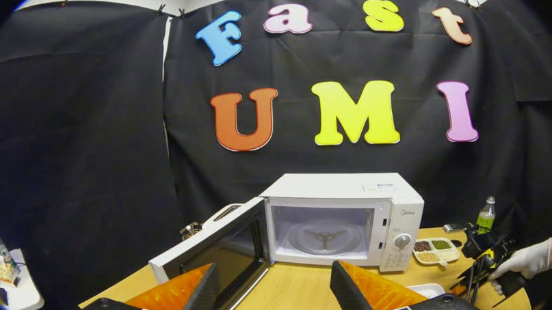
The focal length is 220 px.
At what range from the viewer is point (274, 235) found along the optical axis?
21.74 inches

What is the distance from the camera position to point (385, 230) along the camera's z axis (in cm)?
43.8

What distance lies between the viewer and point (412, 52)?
0.699 meters

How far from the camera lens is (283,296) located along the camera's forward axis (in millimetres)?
404

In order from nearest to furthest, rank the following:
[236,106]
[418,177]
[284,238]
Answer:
[284,238] → [418,177] → [236,106]

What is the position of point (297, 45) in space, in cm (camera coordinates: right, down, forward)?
(8.7, -53.7, 82.7)

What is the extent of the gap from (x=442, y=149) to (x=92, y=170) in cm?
139.0

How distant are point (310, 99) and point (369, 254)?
65.7cm

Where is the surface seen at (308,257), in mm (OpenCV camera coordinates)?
(89, 311, 524)

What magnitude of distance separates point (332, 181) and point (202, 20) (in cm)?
109.7

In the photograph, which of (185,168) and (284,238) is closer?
(284,238)

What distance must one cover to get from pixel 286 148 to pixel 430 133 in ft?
1.915

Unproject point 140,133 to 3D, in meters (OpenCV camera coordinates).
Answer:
(-0.599, -0.122, 0.835)

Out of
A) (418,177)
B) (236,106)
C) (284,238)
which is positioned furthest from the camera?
(236,106)

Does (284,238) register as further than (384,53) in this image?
No

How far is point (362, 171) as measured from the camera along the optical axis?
0.794 meters

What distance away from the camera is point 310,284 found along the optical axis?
1.448ft

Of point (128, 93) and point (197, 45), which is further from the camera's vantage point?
point (197, 45)

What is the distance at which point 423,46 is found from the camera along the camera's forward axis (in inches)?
26.42

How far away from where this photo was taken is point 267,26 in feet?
2.762

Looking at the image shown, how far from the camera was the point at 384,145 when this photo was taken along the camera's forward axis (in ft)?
2.518

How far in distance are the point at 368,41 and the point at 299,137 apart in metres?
0.565

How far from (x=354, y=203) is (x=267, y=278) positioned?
1.032ft
